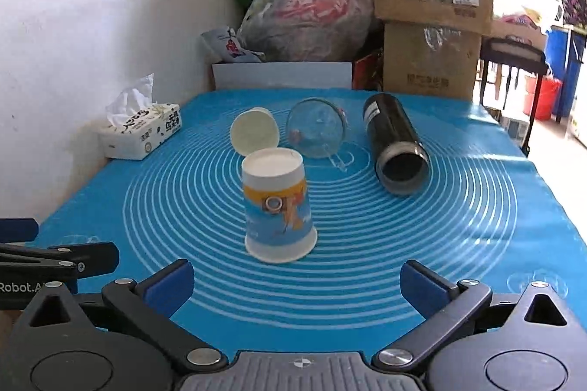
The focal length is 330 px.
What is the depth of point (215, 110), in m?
0.65
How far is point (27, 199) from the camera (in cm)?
32.4
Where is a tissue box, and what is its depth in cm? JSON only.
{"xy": [132, 141], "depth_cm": 45.2}
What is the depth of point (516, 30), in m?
0.63
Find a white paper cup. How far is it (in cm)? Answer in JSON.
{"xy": [253, 129], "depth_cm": 43.6}
